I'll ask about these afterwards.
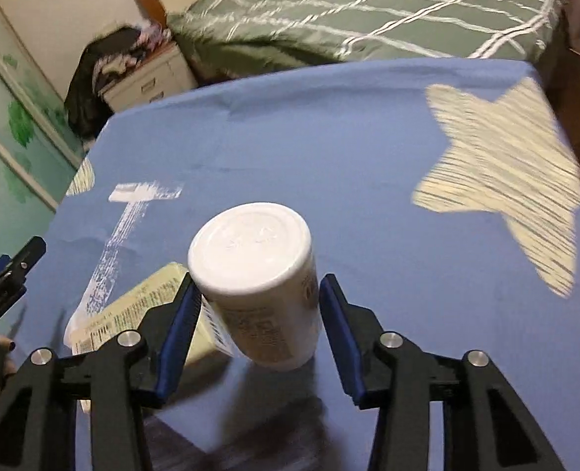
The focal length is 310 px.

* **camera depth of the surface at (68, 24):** 130.6cm.
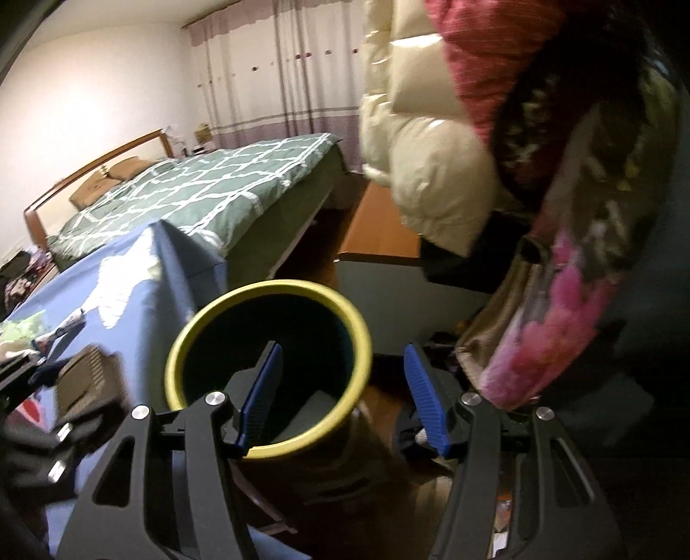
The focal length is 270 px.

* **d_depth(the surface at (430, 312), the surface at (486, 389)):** 47.2cm.
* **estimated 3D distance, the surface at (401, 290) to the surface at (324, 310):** 34.3cm.
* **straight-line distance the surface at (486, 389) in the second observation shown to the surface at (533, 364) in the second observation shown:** 5.7cm.
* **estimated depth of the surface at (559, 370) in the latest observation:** 12.6cm.
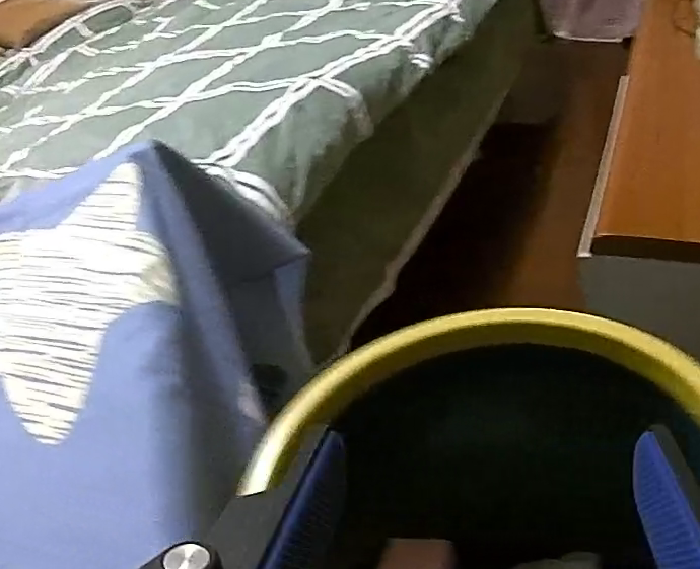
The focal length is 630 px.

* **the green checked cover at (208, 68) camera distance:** 135.9cm.
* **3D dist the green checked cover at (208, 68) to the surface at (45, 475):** 125.8cm.
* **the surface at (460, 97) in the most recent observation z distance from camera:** 144.0cm.
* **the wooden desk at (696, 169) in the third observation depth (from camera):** 62.0cm.
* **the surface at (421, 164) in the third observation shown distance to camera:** 127.9cm.
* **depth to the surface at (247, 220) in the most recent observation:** 54.8cm.
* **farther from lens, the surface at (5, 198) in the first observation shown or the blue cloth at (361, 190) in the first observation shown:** The surface at (5, 198) in the first observation shown.
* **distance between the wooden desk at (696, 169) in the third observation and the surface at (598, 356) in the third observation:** 44.1cm.
